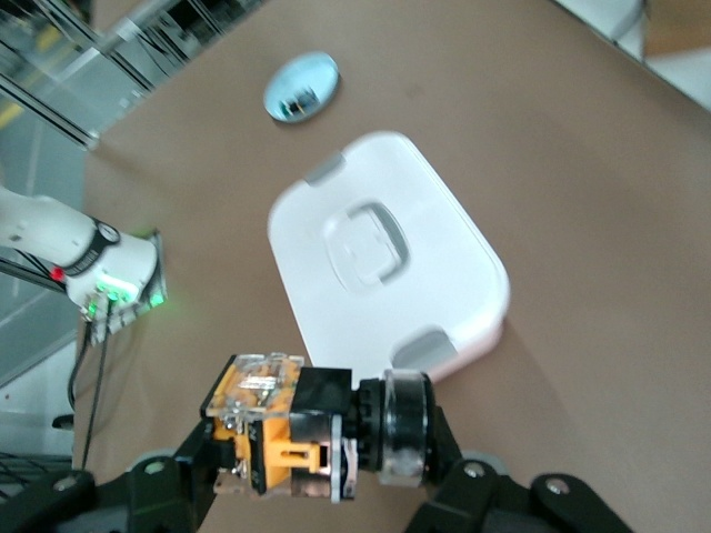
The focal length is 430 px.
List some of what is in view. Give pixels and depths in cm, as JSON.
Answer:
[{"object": "switch", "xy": [299, 426], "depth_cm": 11.8}]

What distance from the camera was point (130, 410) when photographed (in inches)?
31.39

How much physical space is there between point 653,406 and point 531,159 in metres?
0.377

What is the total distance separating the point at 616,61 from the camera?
0.666m

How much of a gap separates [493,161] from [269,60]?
713mm

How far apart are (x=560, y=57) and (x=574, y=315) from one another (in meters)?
0.455

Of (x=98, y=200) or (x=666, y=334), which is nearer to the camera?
(x=666, y=334)

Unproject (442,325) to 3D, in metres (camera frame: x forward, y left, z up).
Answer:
(0.444, -0.087, -0.059)

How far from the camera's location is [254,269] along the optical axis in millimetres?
810

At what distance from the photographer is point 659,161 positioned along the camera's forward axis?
57.4 centimetres

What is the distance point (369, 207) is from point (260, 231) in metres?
0.361

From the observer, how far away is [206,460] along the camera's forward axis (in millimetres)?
127

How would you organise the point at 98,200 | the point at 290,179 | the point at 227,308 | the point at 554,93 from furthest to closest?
the point at 98,200 → the point at 290,179 → the point at 227,308 → the point at 554,93

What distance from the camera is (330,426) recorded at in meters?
0.119

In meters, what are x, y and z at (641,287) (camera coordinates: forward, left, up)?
(0.520, -0.346, -0.023)

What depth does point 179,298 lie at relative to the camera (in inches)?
34.15

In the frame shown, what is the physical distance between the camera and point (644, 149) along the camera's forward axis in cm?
58.9

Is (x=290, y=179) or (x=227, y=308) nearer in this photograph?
(x=227, y=308)
